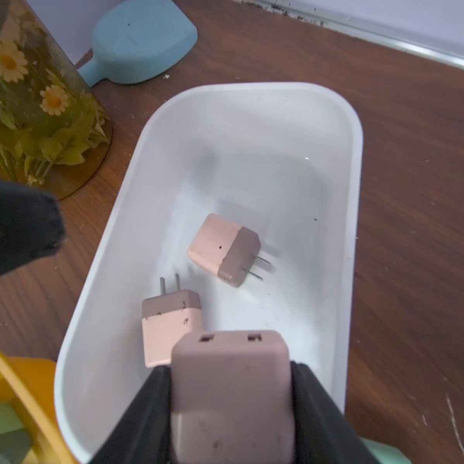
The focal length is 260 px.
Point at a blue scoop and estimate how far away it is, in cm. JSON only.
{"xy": [145, 34], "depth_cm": 33.6}
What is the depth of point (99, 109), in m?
0.310
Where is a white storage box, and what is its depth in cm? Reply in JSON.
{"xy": [250, 153], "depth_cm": 25.1}
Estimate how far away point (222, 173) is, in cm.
26.7
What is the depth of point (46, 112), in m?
0.252
